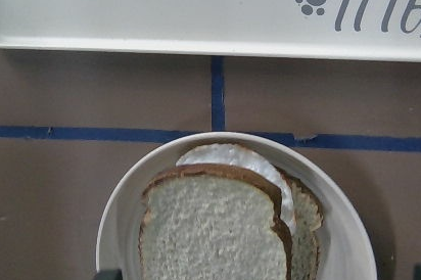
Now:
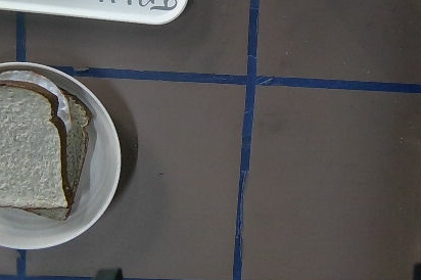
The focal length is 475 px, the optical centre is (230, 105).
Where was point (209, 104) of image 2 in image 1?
out of view
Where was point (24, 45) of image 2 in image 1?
[222, 103]
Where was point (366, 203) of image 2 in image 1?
out of view
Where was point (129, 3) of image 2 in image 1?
[384, 30]
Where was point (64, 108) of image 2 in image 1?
[286, 202]
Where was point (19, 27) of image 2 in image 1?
[216, 76]
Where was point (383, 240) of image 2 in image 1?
out of view
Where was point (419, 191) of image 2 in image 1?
out of view
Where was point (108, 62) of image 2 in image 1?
[349, 126]
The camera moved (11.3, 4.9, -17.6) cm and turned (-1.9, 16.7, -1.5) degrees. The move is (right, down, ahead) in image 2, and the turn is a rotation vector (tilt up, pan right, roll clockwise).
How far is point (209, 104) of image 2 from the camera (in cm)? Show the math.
Same point in image 1: out of view, so can't triangulate
Depth by eye ~ 51.5 cm
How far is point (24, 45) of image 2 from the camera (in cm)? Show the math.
Same point in image 1: (222, 103)
Lens distortion: small
With the camera's turn undone = (222, 103) rotated by (1.9, -16.7, 1.5) degrees = (79, 85)
Disparity in x = 79 - 24 = 55 px
Pixels from centre = 79 - 230 = -151 px
Depth = (focal length * move right - pixels from centre * move ahead) / disparity = (475 * 11.3 - (-151) * (-17.6)) / 55 = (5367.5 - 2657.6) / 55 = 2709.9 / 55 = 49.3 cm
